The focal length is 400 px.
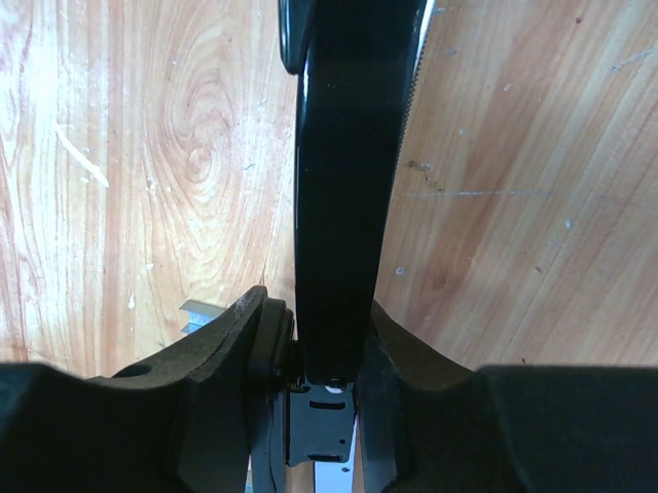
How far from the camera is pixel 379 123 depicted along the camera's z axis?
0.242ft

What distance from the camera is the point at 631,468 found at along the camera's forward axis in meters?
0.029

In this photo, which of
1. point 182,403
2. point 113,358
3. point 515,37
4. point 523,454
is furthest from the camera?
point 113,358

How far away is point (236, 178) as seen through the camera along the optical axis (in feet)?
0.495

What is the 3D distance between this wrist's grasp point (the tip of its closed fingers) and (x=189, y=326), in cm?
7.1

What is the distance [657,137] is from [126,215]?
0.190 metres

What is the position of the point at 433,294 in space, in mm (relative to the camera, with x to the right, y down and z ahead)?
(40, 19, 148)

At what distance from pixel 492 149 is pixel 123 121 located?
0.444 ft

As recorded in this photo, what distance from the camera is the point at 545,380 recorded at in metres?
0.033

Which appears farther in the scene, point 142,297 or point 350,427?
point 142,297

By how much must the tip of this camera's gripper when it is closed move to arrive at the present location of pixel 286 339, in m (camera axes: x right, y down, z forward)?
(-0.004, 0.007, -0.040)

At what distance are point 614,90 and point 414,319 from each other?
0.096 m

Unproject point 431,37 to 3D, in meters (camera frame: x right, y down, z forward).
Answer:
(0.031, -0.061, 0.116)

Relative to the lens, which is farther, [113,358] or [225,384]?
[113,358]

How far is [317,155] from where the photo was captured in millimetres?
78

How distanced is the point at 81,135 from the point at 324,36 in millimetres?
139

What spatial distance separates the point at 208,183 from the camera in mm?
155

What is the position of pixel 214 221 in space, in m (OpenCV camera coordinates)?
(-0.045, -0.009, 0.161)

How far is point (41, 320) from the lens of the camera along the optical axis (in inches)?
8.54

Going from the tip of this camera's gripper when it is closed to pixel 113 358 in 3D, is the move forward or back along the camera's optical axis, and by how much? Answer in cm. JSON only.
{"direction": "forward", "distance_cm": 6.3}

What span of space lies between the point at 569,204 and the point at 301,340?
0.303 ft

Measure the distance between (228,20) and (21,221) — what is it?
0.475 feet

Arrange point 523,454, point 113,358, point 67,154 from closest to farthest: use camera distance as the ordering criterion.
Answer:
point 523,454, point 67,154, point 113,358

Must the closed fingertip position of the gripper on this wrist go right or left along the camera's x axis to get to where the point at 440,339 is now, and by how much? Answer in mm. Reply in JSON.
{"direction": "right", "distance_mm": 51}

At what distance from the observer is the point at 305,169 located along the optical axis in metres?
0.080

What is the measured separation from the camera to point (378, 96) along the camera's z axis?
2.81 inches

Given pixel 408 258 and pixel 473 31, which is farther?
pixel 408 258
